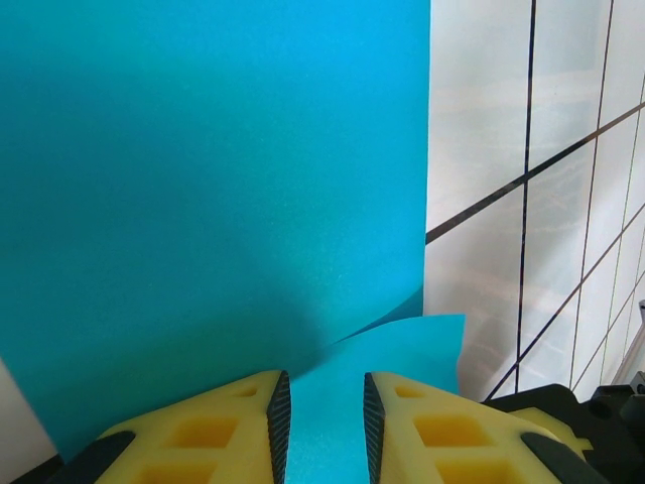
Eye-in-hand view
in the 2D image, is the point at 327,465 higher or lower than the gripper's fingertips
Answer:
lower
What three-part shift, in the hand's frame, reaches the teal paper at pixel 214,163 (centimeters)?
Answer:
left by 2.1, then up by 5.3, then forward by 0.4
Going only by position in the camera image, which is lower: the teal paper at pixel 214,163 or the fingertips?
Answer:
the fingertips
